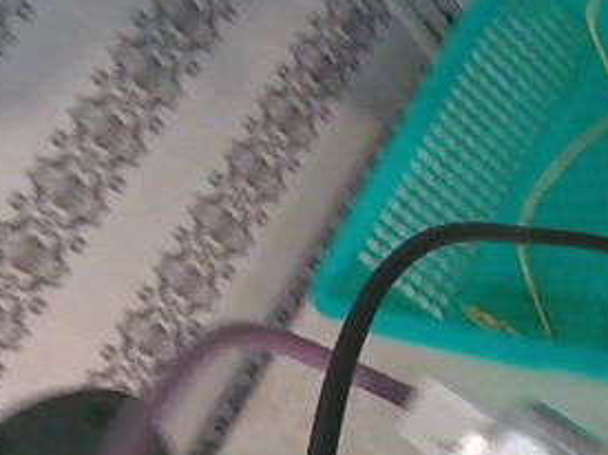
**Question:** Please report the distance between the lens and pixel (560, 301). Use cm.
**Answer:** 56.1

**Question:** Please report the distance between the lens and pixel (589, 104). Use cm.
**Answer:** 65.3

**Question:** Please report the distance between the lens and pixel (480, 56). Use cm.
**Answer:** 63.9

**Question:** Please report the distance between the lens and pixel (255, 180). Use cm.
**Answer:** 80.7

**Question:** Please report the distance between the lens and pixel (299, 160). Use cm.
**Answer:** 83.5

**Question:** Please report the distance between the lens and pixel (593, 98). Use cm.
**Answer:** 65.4

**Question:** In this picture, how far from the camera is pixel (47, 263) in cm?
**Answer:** 69.1

